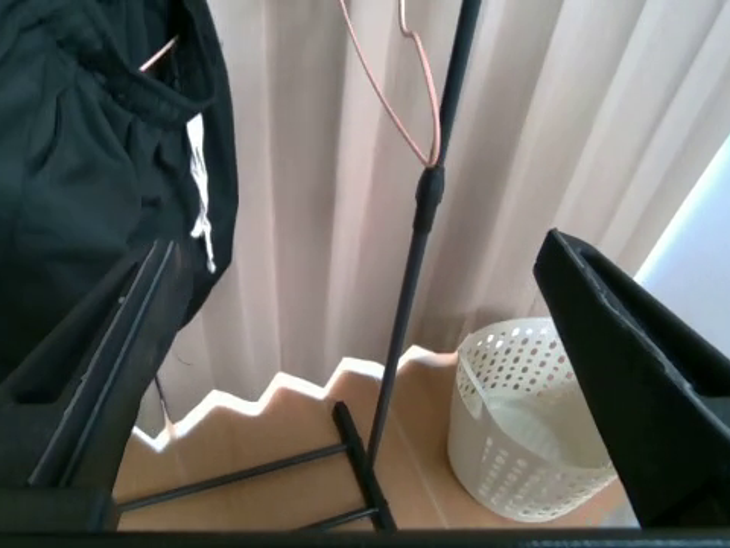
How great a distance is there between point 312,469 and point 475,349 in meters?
0.500

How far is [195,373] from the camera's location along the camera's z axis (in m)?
1.201

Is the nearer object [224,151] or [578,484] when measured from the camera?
[224,151]

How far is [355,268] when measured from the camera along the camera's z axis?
1.191 meters

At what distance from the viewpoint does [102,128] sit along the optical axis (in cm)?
39.0

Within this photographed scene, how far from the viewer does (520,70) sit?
3.002 ft

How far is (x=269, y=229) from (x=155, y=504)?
2.299ft

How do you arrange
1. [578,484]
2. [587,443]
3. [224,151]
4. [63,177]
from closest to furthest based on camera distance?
1. [63,177]
2. [224,151]
3. [578,484]
4. [587,443]

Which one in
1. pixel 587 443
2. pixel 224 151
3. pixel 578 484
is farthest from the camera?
pixel 587 443

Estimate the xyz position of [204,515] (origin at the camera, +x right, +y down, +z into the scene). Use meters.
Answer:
(-0.371, 0.558, 1.109)

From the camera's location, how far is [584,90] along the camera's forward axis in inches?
38.76

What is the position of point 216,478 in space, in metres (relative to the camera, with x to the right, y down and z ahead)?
(-0.359, 0.495, 1.164)

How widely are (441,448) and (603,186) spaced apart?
75.3 cm

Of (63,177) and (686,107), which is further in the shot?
(686,107)

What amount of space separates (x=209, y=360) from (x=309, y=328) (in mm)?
263

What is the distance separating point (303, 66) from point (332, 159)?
17.3 centimetres

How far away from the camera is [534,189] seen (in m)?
1.135

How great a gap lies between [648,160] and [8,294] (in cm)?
124.6

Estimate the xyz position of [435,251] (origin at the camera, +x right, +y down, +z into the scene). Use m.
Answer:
(0.164, -0.052, 1.194)

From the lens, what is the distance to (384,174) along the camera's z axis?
101.9cm

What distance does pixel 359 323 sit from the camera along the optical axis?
1.338m

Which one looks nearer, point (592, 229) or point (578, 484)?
point (578, 484)

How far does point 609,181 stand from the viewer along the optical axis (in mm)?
1187
